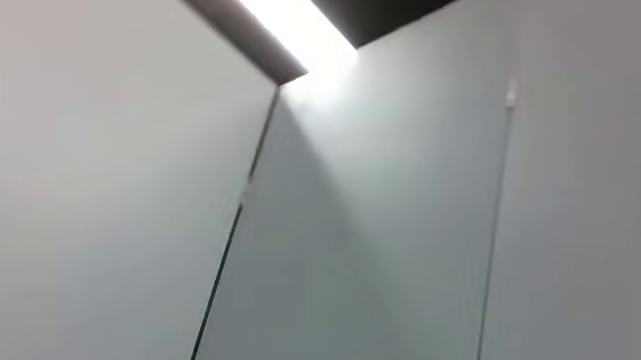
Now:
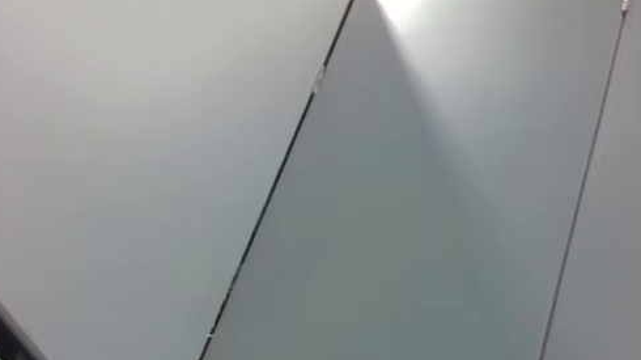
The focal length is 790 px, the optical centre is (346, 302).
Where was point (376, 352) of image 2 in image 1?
out of view
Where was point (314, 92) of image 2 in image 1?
[242, 203]
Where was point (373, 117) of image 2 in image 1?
[298, 220]
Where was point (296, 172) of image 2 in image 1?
[232, 279]
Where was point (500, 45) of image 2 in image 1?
[404, 145]
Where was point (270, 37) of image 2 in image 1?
[194, 156]
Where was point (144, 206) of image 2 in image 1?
[84, 331]
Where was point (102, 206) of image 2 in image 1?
[42, 337]
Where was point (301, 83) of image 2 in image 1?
[229, 194]
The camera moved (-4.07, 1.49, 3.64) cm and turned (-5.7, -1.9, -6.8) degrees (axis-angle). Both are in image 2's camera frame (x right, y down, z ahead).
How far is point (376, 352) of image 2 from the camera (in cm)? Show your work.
Match in image 1: out of view, so can't triangulate
Depth ≈ 71.1 cm
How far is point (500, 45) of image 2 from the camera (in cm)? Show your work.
Match in image 1: (404, 145)
Lens distortion: small
Corrected for the turn = (404, 145) rotated by (5.7, 1.9, 6.8) degrees = (456, 71)
Shift in x = 456 − 500 = -44 px
Pixels from centre = 456 − 346 = 110 px
Depth = (focal length × move right − pixels from centre × move ahead) ÷ shift = (790 × (-4.07) − 110 × 3.64) ÷ (-44) = (-3215.3 − 400.4) ÷ (-44) = -3615.7 ÷ (-44) = 82.2 cm
